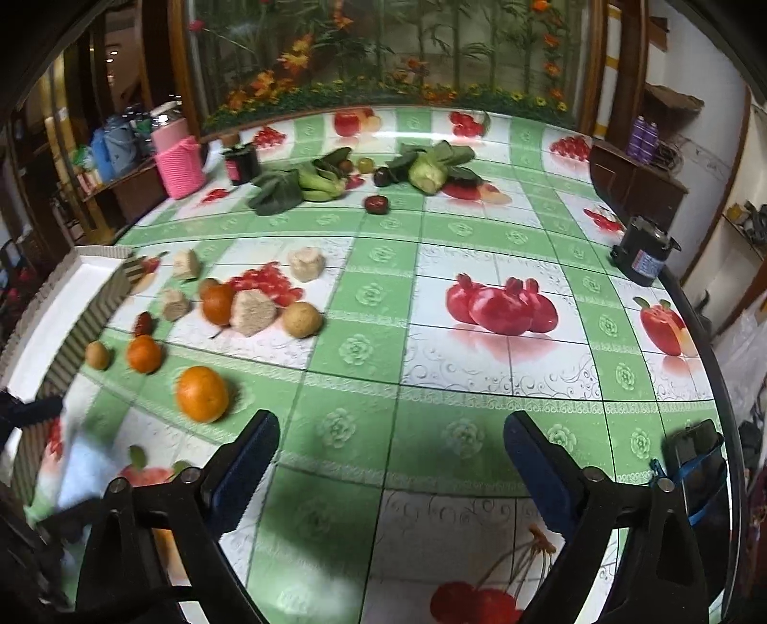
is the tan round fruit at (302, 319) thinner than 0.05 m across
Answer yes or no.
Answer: Yes
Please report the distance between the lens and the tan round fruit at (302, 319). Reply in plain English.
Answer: Seen from the camera, the tan round fruit at (302, 319) lies at a depth of 0.175 m.
